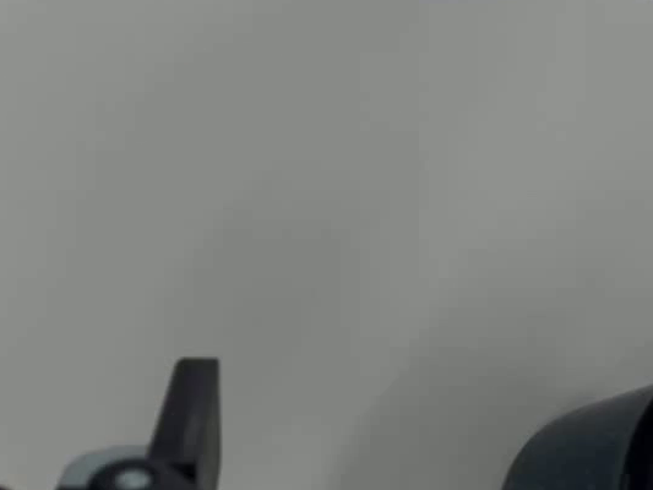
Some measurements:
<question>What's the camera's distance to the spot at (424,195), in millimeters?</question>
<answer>368 mm</answer>
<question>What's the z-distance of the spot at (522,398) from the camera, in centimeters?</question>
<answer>34.8 cm</answer>
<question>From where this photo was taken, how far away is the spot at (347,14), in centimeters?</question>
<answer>38.9 cm</answer>
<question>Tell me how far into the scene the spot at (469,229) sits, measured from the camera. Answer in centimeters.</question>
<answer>36.8 cm</answer>
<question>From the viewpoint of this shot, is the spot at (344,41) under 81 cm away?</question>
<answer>yep</answer>
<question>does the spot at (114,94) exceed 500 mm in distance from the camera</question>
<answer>nope</answer>
